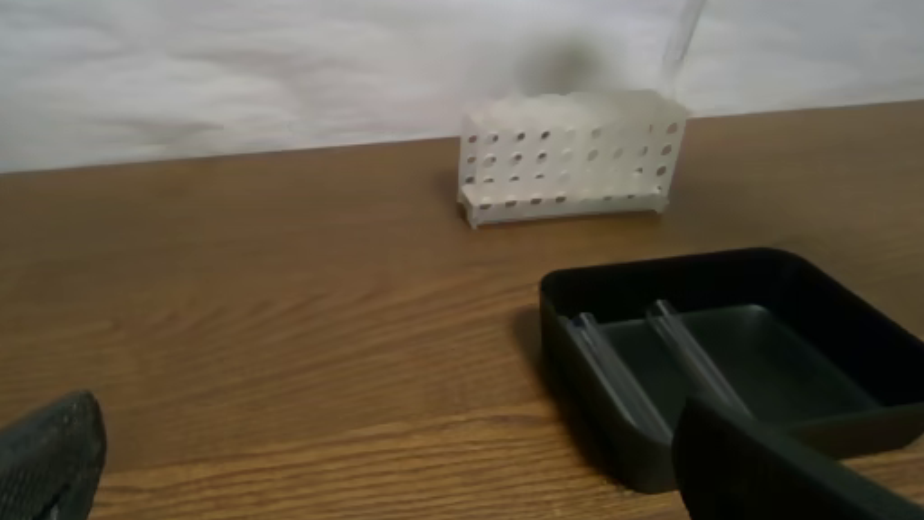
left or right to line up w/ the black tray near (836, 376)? Right
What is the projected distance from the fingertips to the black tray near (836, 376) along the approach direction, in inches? 7.8 in
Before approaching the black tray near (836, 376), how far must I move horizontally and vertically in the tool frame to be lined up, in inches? Right: 10.2 in / down: 6.4 in
